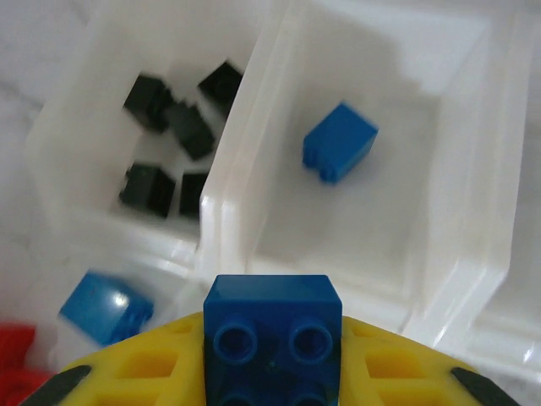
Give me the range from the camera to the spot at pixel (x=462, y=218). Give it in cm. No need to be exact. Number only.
15
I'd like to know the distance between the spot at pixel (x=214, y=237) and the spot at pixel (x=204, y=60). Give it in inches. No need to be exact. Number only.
7
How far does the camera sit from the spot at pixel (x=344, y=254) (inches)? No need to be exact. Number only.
9
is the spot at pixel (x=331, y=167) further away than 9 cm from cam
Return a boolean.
true
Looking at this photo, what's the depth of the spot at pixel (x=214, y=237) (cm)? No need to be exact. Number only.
18
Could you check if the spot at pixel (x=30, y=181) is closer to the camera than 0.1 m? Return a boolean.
false
